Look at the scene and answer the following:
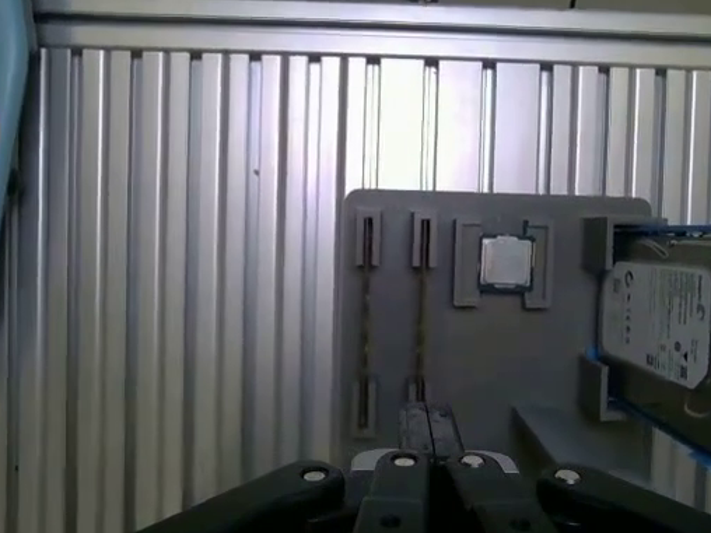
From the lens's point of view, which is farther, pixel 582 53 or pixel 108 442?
pixel 108 442

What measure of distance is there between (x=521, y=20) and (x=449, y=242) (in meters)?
0.158

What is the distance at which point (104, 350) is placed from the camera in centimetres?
38.6

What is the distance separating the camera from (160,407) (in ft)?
1.268

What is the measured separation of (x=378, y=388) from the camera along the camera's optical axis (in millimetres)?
370

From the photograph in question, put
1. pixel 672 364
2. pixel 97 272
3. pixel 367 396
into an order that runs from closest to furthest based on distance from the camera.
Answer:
pixel 672 364, pixel 367 396, pixel 97 272

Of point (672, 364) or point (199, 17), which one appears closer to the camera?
point (672, 364)

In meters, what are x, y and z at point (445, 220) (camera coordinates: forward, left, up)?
(0.361, -0.060, 0.030)

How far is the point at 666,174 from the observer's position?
36.3 centimetres

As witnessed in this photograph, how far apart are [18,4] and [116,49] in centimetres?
5.8

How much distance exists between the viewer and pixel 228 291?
0.378 meters

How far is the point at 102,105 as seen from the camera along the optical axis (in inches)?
14.78

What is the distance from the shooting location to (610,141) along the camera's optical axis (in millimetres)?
363

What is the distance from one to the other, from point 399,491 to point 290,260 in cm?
28.4

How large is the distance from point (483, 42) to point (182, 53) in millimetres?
202

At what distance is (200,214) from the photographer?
376mm

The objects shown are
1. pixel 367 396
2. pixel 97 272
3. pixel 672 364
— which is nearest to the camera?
pixel 672 364

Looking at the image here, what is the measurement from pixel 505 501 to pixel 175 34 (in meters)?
0.368

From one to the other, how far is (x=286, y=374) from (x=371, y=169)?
14.9cm

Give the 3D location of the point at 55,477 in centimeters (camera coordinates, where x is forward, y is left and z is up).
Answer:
(38.8, 20.3, -14.3)

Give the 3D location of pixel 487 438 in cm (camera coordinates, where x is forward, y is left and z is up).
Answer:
(37.0, -8.9, -11.5)

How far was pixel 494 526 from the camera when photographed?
8.8 centimetres
